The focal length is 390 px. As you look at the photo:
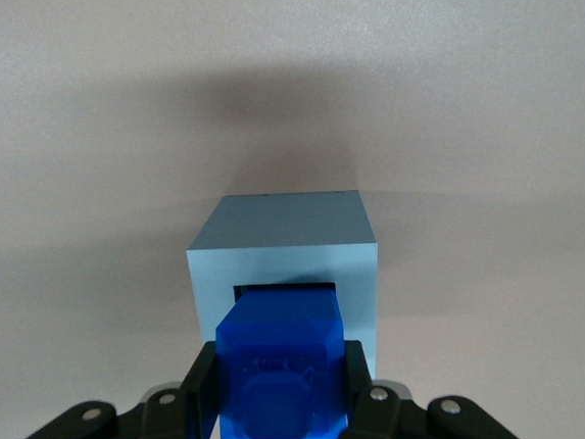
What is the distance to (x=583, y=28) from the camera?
0.700 feet

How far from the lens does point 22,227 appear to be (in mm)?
278

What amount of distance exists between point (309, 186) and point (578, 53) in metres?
0.176

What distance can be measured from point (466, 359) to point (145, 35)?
31.7 centimetres

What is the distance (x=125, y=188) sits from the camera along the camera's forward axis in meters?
0.263

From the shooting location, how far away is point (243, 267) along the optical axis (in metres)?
0.191

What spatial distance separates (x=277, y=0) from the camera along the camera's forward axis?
0.217 meters

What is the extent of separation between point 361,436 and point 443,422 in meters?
0.025

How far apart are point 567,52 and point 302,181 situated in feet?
0.568

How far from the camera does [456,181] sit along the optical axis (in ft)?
0.819

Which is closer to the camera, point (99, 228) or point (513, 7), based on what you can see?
point (513, 7)

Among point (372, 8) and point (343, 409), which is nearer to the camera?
point (343, 409)

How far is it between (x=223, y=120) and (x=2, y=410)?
1.036ft

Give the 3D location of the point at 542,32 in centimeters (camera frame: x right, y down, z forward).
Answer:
(14.3, -10.7, 21.5)

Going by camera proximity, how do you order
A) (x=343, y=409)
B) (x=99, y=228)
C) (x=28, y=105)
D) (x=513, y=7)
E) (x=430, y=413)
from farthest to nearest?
1. (x=99, y=228)
2. (x=28, y=105)
3. (x=513, y=7)
4. (x=343, y=409)
5. (x=430, y=413)

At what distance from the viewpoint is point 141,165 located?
0.843 feet

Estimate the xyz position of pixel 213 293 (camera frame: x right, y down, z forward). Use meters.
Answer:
(-0.039, 0.037, 0.197)

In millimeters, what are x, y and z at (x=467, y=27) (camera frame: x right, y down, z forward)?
(99, -110, 217)

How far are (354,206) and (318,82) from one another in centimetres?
7.7

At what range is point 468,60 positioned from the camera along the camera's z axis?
0.732 ft

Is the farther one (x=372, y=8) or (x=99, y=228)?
(x=99, y=228)

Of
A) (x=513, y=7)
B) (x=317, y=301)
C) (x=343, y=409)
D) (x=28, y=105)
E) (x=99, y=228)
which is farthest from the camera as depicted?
(x=99, y=228)

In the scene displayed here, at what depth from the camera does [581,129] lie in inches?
9.19
